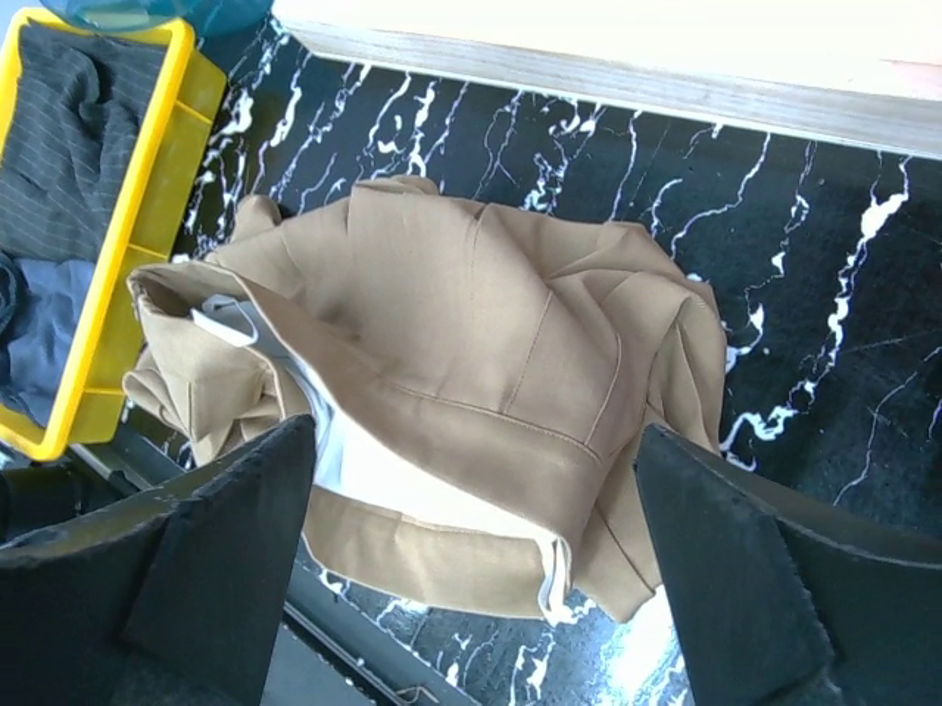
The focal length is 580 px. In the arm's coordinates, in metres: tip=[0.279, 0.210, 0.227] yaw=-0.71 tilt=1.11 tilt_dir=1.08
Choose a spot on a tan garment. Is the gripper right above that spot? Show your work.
Tan garment: pixel (505, 344)
Going straight down, the gripper lands at: (572, 448)
Offset right in the image ≈ -0.034 m
Offset up in the image ≈ 0.051 m
Image right, in the arm's axes = (cos(yaw), sin(yaw)) = (cos(-0.71), sin(-0.71)) = (0.758, -0.652)
Image up, in the arm's axes = (-sin(yaw), cos(yaw)) = (0.652, 0.758)
Move = offset right × image right + offset up × image up = -0.034 × (0.758, -0.652) + 0.051 × (0.652, 0.758) = (0.007, 0.061) m
Goal = tip + move = (0.279, 0.210) + (0.007, 0.061) = (0.286, 0.271) m
Length of the move = √(0.007² + 0.061²) = 0.061 m
Lined up (within 0.02 m)? 0.061 ≥ 0.02, so no
